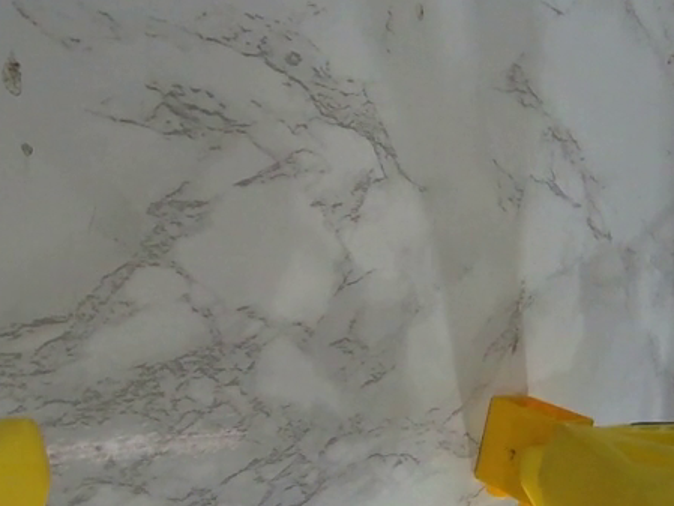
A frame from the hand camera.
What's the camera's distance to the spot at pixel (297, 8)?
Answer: It's 17.3 cm away.
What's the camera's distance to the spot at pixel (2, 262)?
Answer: It's 12.9 cm away.
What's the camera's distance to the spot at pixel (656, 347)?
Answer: It's 37.9 cm away.
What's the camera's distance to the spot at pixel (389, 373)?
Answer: It's 22.0 cm away.
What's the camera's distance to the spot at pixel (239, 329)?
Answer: It's 17.4 cm away.
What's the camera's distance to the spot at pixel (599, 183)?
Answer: It's 30.2 cm away.
